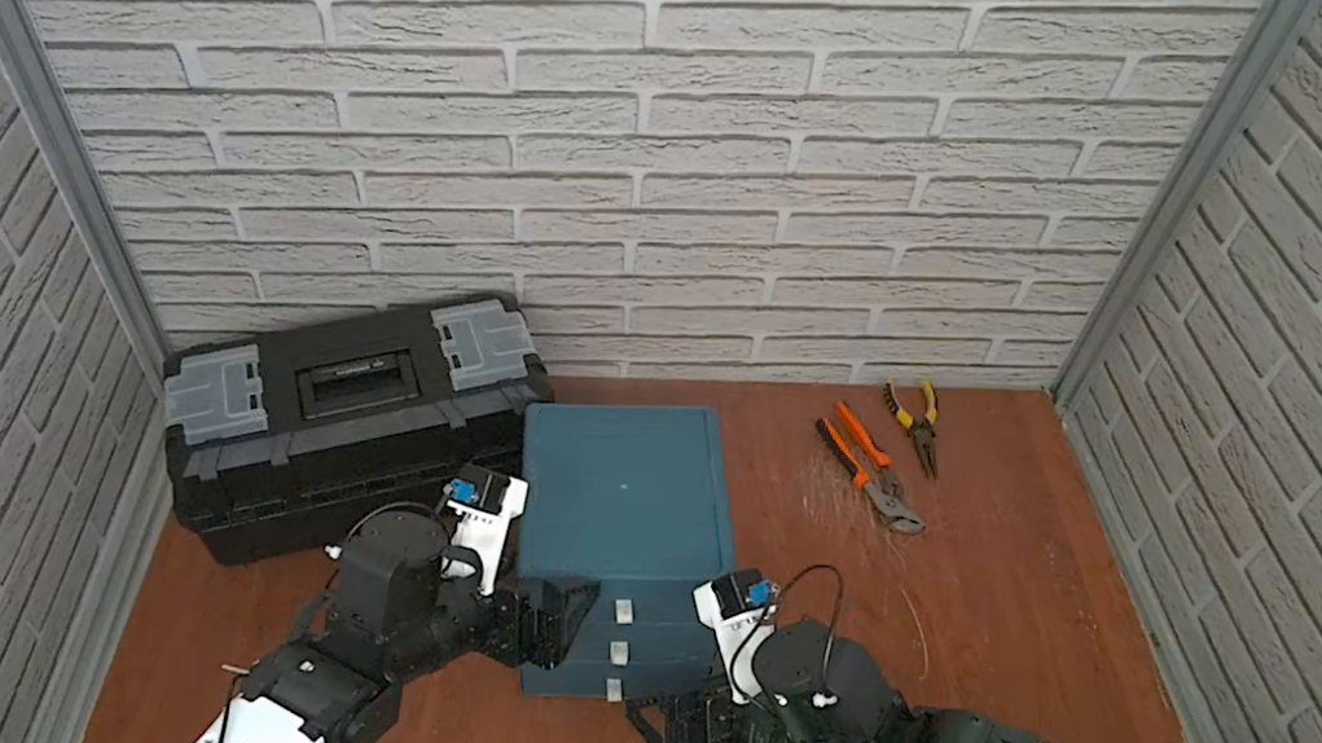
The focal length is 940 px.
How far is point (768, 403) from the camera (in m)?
1.23
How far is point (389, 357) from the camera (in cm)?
101.4
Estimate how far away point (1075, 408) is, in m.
1.26
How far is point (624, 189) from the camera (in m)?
1.05
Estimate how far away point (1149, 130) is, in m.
0.99
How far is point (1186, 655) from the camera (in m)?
1.03
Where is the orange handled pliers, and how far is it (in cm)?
(873, 469), 114.9 cm
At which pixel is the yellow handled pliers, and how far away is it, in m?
(921, 427), 1.186 m
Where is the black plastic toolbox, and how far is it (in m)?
(299, 443), 0.942 m
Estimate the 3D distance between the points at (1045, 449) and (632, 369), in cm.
53.4
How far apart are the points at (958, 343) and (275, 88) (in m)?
0.88
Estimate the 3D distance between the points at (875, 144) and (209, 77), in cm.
69.6
